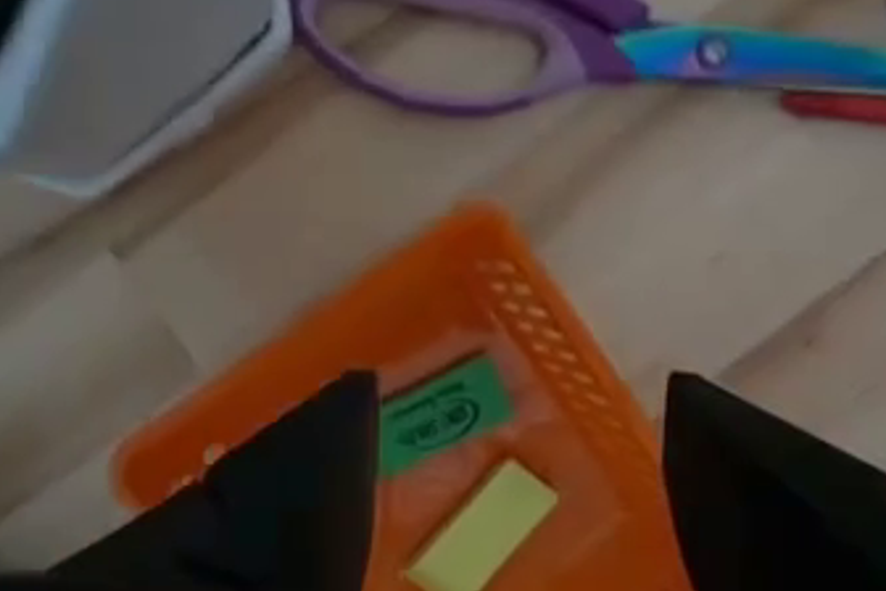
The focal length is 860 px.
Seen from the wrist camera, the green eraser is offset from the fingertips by 1.3 cm to the left.
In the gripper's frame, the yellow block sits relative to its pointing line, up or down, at 10.6 cm down.
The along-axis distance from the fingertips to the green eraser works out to 12.6 cm.
